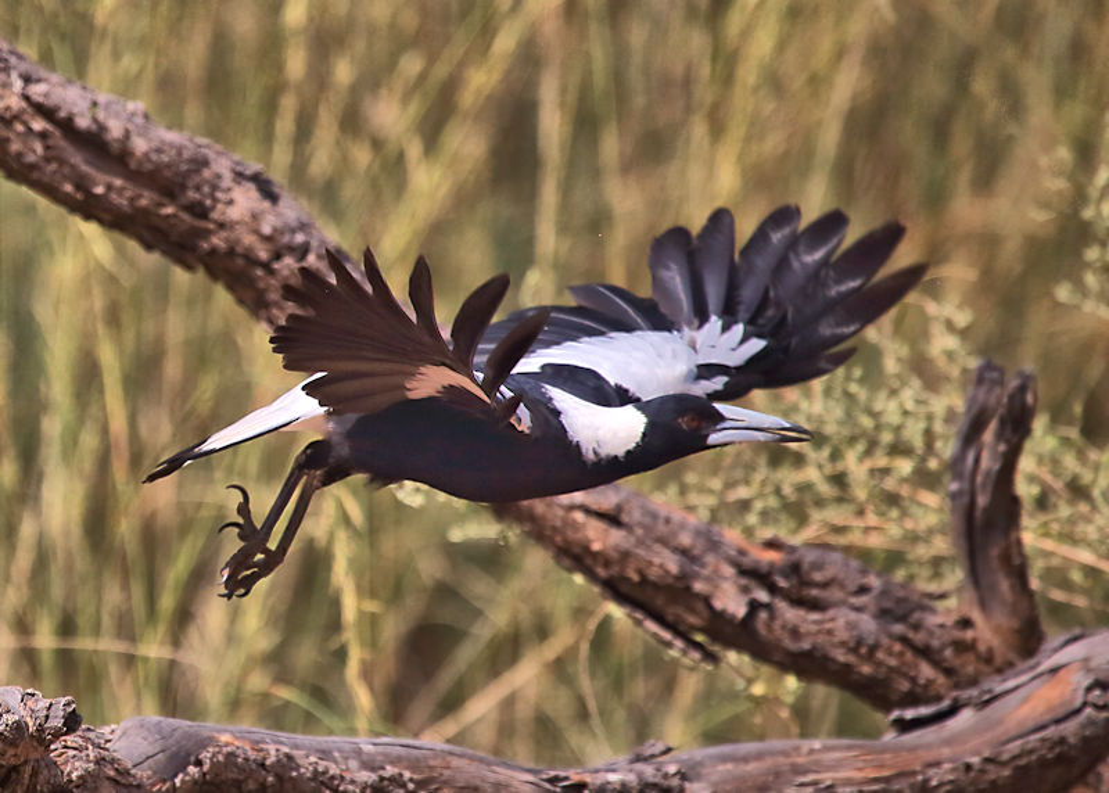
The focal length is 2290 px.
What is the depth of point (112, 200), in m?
1.60
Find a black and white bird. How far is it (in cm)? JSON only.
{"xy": [556, 373], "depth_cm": 142.1}
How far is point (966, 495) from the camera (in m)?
1.67
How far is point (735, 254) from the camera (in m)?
1.58
